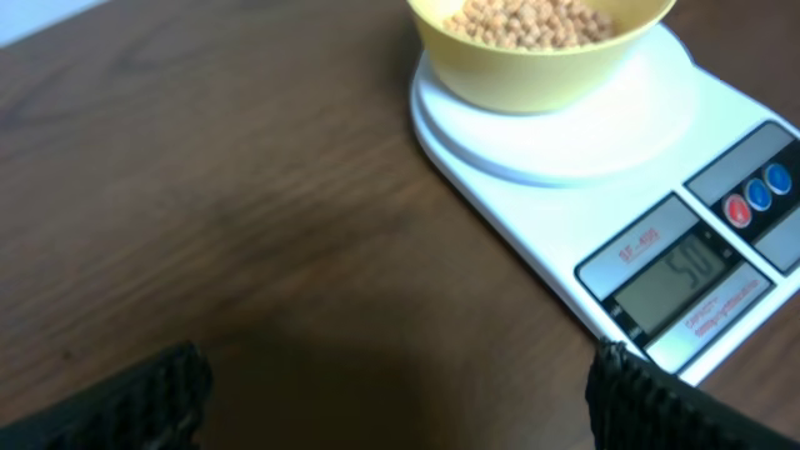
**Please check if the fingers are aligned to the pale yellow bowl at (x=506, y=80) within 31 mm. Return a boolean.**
false

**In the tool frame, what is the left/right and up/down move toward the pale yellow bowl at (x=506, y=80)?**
right 44 mm, up 52 mm

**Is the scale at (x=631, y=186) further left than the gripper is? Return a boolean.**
false

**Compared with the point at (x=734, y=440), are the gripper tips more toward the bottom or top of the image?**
top

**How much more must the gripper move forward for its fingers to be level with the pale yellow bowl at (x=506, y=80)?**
110 mm

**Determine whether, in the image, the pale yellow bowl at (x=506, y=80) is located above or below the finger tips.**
above

